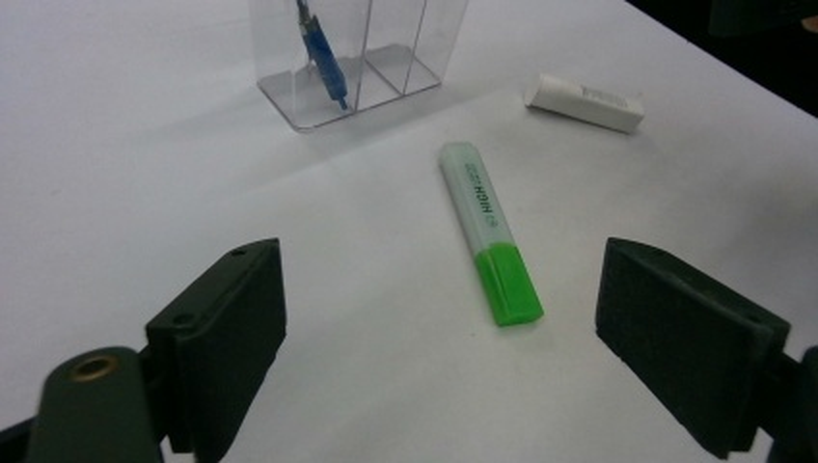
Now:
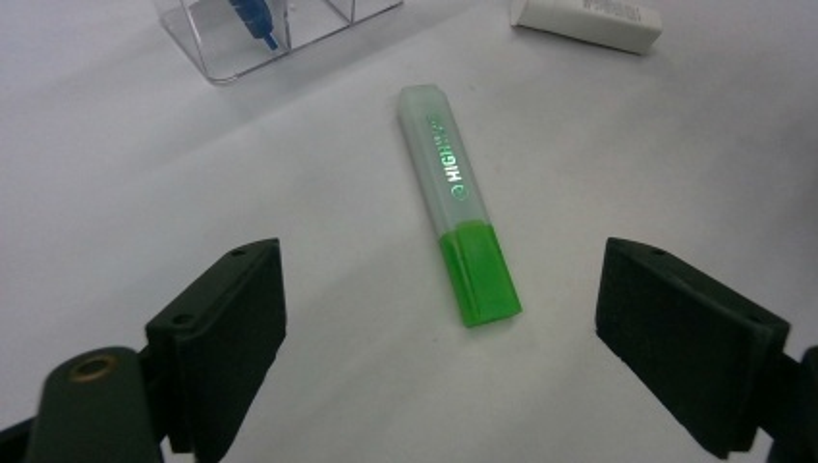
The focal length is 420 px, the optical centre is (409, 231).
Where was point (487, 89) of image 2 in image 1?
[508, 150]
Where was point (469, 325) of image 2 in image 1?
[501, 324]
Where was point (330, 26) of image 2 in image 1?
[386, 96]
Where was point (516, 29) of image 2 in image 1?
[529, 109]
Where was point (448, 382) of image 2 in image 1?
[485, 369]
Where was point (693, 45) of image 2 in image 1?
[670, 129]
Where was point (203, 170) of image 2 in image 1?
[288, 193]
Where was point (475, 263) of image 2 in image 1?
[506, 274]
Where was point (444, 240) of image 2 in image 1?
[480, 256]
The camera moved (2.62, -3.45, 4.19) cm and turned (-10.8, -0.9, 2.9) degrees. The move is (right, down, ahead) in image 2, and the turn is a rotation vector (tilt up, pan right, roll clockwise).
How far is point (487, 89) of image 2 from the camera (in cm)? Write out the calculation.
Same point in image 1: (508, 150)
Lens distortion: small
Without the rotation = (508, 150) rotated by (10.8, 0.9, -2.9) degrees = (514, 58)
Disparity in y = 58 − 89 = -31 px
Pixels from centre = 58 − 231 = -173 px
Depth = (focal length × move down − pixels from centre × move ahead) ÷ disparity = (420 × (-3.45) − (-173) × 4.19) ÷ (-31) = (-1449 − (-724.87)) ÷ (-31) = -724.13 ÷ (-31) = 23.4 cm
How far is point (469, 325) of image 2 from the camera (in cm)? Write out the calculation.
Same point in image 1: (501, 324)
Lens distortion: small
Without the rotation = (501, 324) rotated by (10.8, 0.9, -2.9) degrees = (508, 239)
Disparity in y = 239 − 325 = -86 px
Pixels from centre = 239 − 231 = 8 px
Depth = (focal length × move down − pixels from centre × move ahead) ÷ disparity = (420 × (-3.45) − 8 × 4.19) ÷ (-86) = (-1449 − 33.52) ÷ (-86) = -1482.52 ÷ (-86) = 17.2 cm
